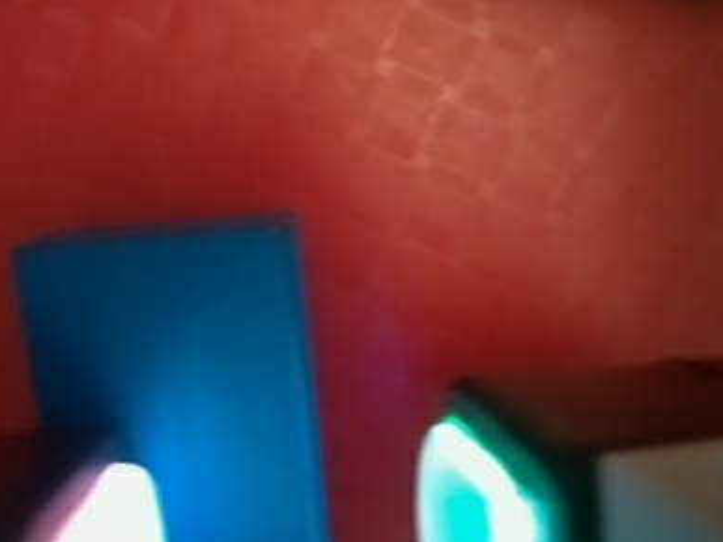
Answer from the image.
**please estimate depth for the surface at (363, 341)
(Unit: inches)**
2.8 in

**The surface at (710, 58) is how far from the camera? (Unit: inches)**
2.8 in

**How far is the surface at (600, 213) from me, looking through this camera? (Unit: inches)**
2.9 in

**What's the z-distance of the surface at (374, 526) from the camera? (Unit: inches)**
3.0 in

